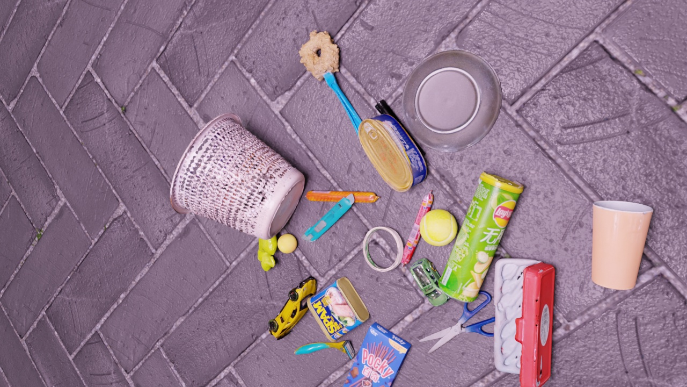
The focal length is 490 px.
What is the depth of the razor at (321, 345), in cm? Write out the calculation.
Edges: (295, 350), (355, 355)
Actual span across the line of sight ≈ 12.3 cm
Span in the image = √((355 - 295)² + (355 - 350)²) = 60 px
Depth = focal length · actual span / span in the image = 490 · 12.3 / 60 = 100.5 cm
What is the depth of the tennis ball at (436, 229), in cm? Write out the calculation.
Edges: (419, 228), (458, 228)
Actual span across the line of sight ≈ 6.8 cm
Span in the image = 458 - 419 = 39 px
Depth = focal length · actual span / span in the image = 490 · 6.8 / 39 = 85.4 cm
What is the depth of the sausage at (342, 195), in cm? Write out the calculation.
Edges: (305, 196), (378, 197)
Actual span across the line of sight ≈ 14.5 cm
Span in the image = √((378 - 305)² + (197 - 196)²) = 73 px
Depth = focal length · actual span / span in the image = 490 · 14.5 / 73 = 97.3 cm
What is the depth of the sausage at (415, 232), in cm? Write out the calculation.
Edges: (432, 191), (403, 265)
Actual span across the line of sight ≈ 14.6 cm
Span in the image = √((432 - 403)² + (265 - 191)²) = 79 px
Depth = focal length · actual span / span in the image = 490 · 14.6 / 79 = 90.6 cm
